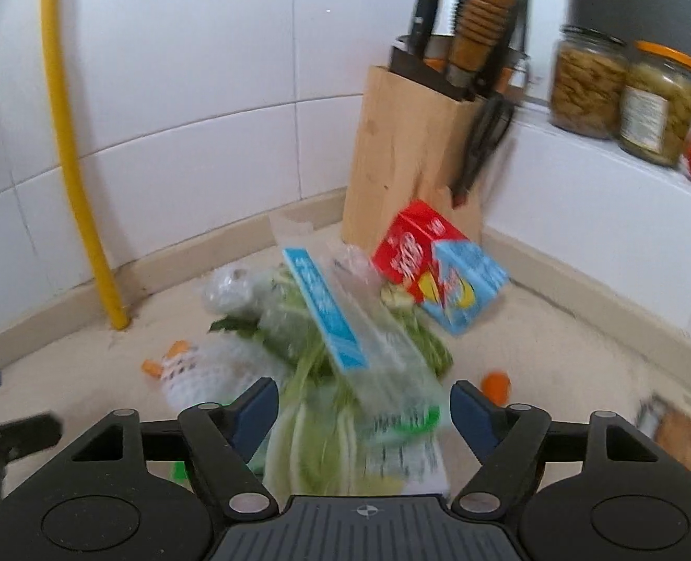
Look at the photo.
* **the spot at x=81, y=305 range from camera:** 34.0cm
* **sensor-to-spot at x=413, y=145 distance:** 31.2cm
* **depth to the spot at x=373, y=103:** 32.7cm
